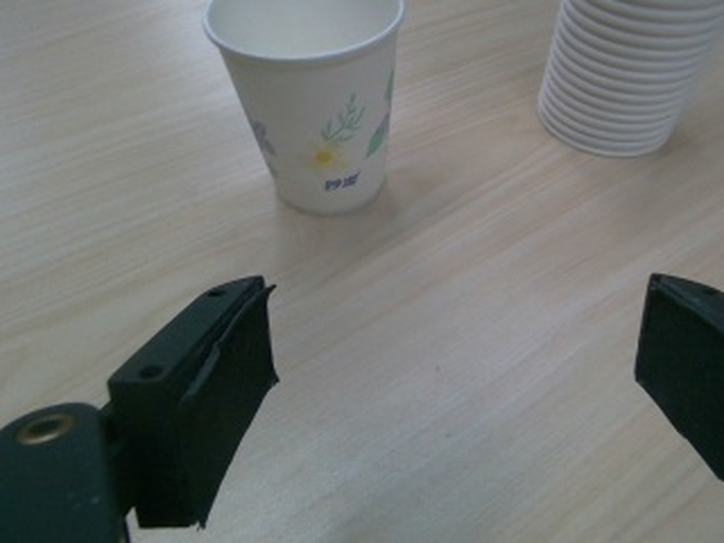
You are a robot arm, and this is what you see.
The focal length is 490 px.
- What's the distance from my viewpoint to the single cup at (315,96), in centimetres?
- 17.1 centimetres
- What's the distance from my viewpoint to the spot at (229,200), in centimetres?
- 23.5 centimetres
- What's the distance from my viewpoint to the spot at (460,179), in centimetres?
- 23.6 centimetres
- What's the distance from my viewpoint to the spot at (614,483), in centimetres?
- 14.7 centimetres
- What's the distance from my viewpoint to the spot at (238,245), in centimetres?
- 21.7 centimetres
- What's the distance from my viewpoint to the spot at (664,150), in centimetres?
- 24.3 centimetres
